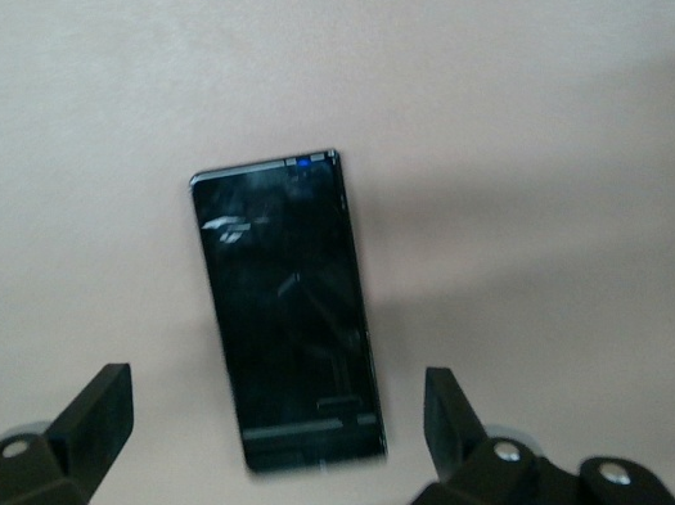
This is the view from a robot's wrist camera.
In the wrist cam, what up/down offset separates the end effector's pointing axis from the phone at <274, 216>?
Options: down 4.3 cm | up 4.3 cm
Answer: up 4.3 cm
Along the approach axis only, how far from the fingertips to the phone at <274, 216>?
Options: 11.4 cm | 7.6 cm
Answer: 7.6 cm
how much do we shift the wrist sideways to center the fingers on the phone at <274, 216>
Answer: Left 0.8 cm
